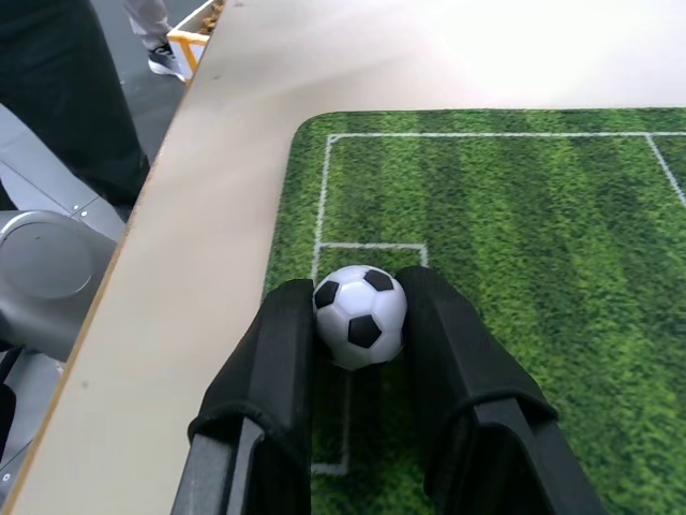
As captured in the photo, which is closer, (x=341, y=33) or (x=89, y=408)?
(x=89, y=408)

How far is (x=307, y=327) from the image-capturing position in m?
0.074

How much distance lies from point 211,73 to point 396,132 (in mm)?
102

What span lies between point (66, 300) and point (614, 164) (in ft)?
1.048

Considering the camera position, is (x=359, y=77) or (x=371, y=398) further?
(x=359, y=77)

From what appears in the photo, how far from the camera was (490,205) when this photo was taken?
120mm

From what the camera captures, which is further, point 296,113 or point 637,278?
point 296,113

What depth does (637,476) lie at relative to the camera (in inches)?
3.15

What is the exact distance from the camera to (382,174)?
0.129 metres

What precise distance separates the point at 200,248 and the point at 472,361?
0.291ft

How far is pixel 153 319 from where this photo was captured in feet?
0.373

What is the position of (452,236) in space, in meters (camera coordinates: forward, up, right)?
(0.114, 0.005, 0.031)

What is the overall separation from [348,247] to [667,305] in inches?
3.07

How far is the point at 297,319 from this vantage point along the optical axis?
0.074 metres

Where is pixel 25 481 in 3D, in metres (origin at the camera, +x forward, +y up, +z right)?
(0.093, -0.050, -0.069)

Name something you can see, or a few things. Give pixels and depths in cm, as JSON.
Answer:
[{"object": "tiny black-and-white soccer ball", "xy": [360, 317], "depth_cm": 8.0}]

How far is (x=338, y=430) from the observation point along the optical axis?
0.089 meters

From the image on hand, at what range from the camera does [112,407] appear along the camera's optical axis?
10.0 cm
